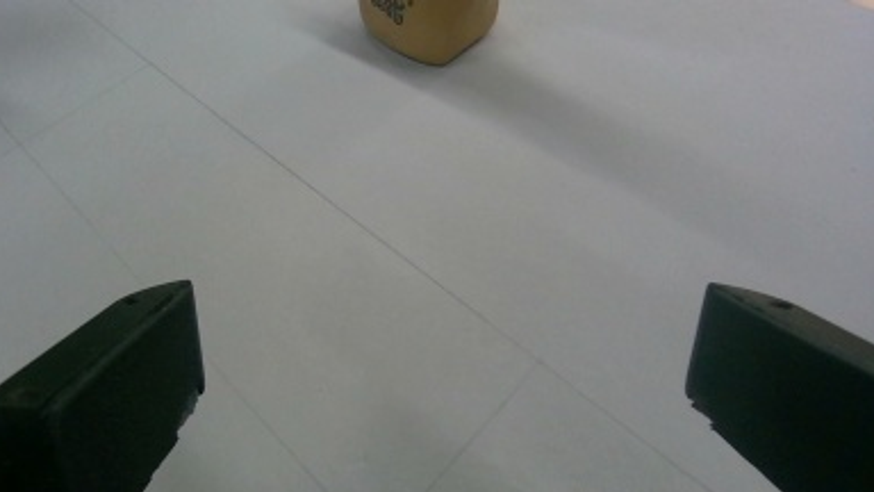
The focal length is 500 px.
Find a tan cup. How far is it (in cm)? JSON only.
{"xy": [429, 28], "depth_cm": 26.9}
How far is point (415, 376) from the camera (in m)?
0.200
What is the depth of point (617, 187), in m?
0.238
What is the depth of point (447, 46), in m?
0.279
